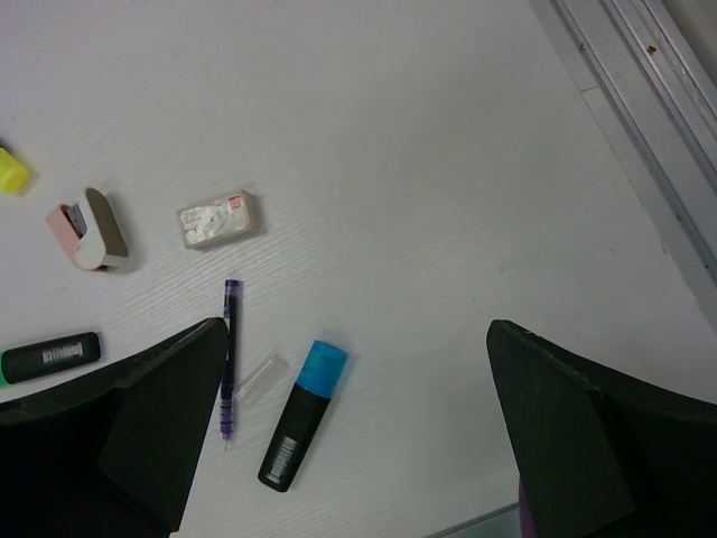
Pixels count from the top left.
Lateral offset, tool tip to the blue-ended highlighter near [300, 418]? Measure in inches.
left: 1.4
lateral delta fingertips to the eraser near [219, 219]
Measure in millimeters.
left: 99
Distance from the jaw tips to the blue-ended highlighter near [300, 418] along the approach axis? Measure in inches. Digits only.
1.4
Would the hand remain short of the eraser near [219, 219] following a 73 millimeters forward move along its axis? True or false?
True
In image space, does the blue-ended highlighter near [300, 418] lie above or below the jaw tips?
Below
